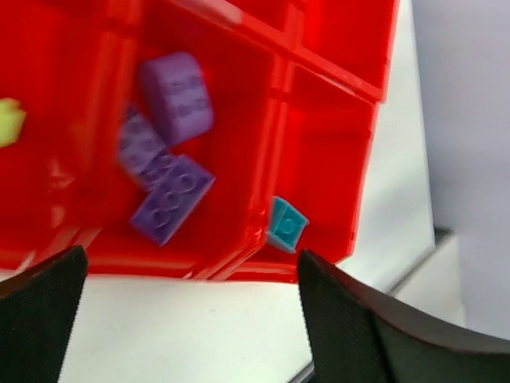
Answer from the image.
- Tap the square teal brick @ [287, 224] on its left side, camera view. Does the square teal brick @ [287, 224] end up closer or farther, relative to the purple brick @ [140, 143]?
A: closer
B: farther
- B
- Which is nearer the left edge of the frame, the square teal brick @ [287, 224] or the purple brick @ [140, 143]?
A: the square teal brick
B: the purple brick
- B
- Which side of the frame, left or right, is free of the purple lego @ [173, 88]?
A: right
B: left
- A
